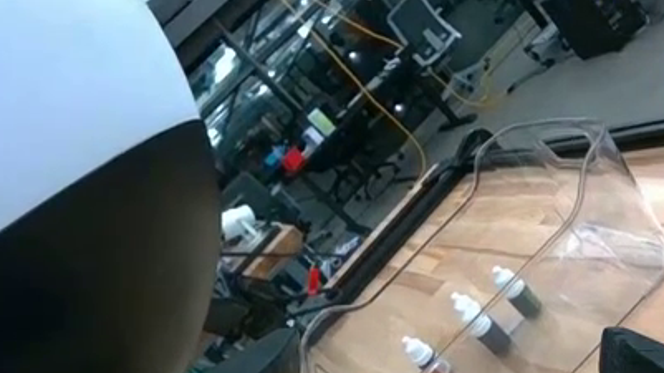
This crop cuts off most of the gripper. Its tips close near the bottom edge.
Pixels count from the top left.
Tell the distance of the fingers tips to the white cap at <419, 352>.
Something like 13.4 in.
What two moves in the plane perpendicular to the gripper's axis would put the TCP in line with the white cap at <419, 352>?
Go 0.2 in left and 6.6 in down.
